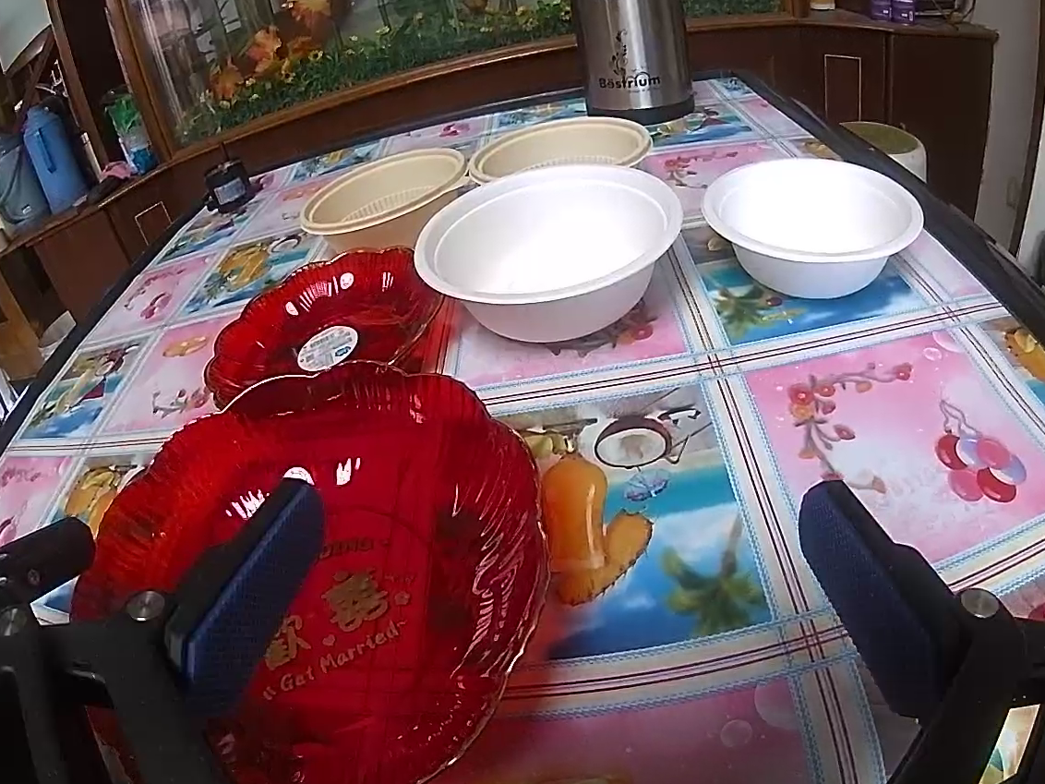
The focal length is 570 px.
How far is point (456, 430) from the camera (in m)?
0.240
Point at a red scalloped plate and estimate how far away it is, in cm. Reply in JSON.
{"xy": [389, 659], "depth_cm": 17.6}
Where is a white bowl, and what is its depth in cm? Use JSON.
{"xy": [553, 251], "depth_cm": 36.5}
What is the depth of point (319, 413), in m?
0.264
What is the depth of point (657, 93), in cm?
57.8
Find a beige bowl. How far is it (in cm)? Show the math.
Location: (583, 138)
Endpoints: (473, 156), (649, 136)
Span in pixels = √((649 − 473)² + (156 − 136)²) = 177 px
Physical span ≈ 14.7 cm
Distance from the camera = focal length × physical span ÷ span in pixels = 570 × 14.7 ÷ 177 = 47.3 cm
